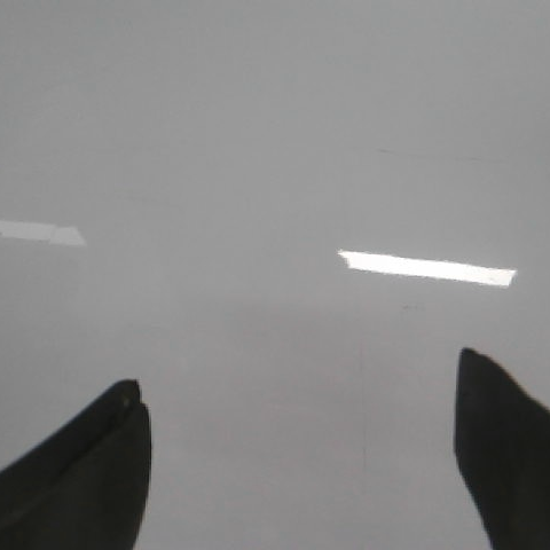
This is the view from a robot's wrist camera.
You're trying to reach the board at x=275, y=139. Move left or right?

left

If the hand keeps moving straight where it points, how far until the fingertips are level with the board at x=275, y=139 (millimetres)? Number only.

288

